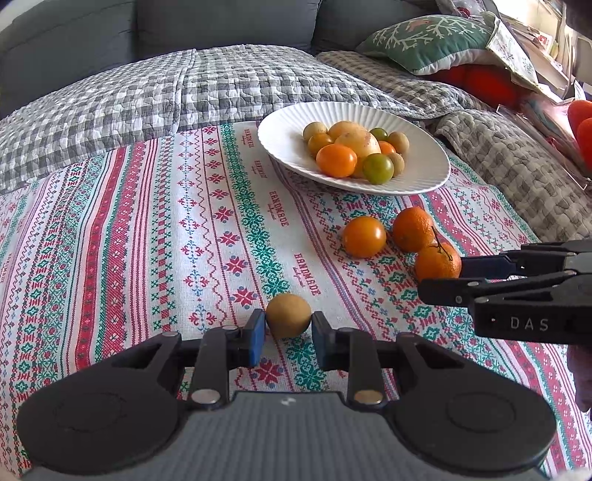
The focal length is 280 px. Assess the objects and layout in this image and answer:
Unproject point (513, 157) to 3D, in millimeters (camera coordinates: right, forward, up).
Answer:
(333, 285, 141)

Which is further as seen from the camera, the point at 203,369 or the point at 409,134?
the point at 409,134

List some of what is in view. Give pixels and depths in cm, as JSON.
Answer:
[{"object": "small tan longan", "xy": [289, 315], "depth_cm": 14.6}, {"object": "green cushion", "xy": [425, 40], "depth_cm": 39.6}, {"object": "patterned cloth", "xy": [147, 241], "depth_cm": 21.0}, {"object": "stemmed tangerine", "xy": [438, 262], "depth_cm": 18.0}, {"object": "orange tomato", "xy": [364, 236], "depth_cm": 20.3}, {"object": "checked quilt", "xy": [147, 96], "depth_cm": 30.8}]

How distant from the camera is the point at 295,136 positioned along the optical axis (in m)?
0.299

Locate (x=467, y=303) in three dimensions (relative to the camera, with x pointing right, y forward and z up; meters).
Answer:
(0.101, 0.130, -0.028)

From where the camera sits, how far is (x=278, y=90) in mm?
354

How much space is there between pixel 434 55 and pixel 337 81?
25.4cm

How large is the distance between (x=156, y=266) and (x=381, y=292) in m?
0.170

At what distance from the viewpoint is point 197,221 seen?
0.231 meters

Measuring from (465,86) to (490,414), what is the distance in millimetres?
700

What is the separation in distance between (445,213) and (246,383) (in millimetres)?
250

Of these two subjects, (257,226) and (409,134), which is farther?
(409,134)

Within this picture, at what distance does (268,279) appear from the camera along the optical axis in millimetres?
199

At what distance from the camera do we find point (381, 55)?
0.580 metres

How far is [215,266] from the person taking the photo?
0.666 feet

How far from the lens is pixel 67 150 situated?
0.279 meters

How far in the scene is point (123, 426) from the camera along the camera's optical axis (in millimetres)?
45

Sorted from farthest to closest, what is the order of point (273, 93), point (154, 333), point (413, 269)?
point (273, 93) > point (413, 269) > point (154, 333)
